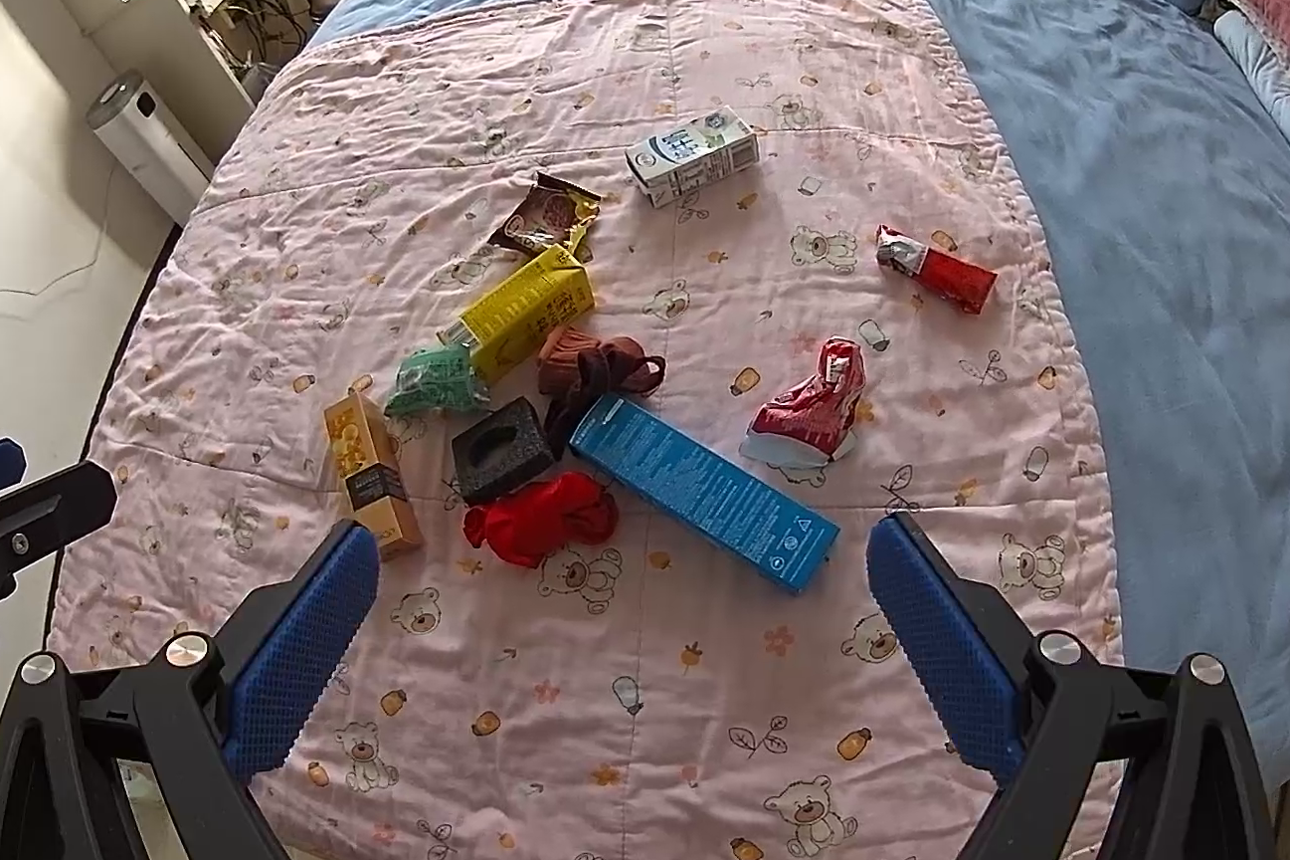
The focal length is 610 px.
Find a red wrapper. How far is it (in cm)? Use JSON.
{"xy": [952, 278], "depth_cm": 42.2}
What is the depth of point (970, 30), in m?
0.621
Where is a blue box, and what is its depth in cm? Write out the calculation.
Position in the image: (664, 466)
Endpoints: (682, 521), (722, 458)
Size in the image = sqrt((722 - 682)^2 + (521 - 458)^2) = 75 px
True size ≈ 4.5 cm
Distance = focal length * true size / size in the image = 610 * 4.5 / 75 = 36.6 cm
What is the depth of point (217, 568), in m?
0.430
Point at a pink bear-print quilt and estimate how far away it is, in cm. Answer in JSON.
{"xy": [637, 745], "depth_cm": 33.0}
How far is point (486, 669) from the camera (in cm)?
36.9
